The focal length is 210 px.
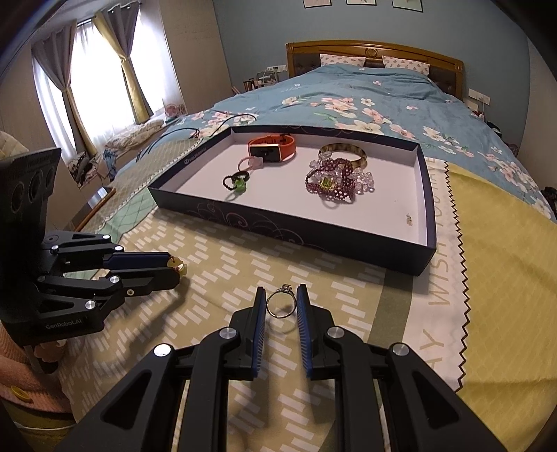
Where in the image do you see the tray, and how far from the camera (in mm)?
[292, 228], 158 mm

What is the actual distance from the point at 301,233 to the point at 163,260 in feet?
0.367

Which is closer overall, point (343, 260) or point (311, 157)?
point (343, 260)

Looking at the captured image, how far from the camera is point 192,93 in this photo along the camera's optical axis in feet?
6.270

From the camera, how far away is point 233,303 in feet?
0.475

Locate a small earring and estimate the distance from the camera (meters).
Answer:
(408,219), 0.171 meters

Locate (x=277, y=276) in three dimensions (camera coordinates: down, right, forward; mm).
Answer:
(26, -2, 155)

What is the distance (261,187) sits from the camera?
0.760 feet

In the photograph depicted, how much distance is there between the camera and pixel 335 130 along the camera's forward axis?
25.9 cm

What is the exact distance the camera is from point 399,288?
0.430 feet

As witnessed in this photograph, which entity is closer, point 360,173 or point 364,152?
point 360,173

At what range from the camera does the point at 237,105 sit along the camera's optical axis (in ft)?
3.282

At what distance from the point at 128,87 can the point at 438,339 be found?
112.15 inches

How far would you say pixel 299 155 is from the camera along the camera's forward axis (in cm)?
27.2

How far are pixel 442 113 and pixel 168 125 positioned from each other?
2.441 m

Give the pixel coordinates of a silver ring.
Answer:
(280, 301)

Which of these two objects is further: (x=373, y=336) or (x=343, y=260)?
(x=343, y=260)

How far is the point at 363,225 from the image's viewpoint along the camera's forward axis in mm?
175

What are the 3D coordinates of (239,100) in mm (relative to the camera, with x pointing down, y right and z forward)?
(-839, -241, 1064)

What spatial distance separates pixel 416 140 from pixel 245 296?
0.604 meters
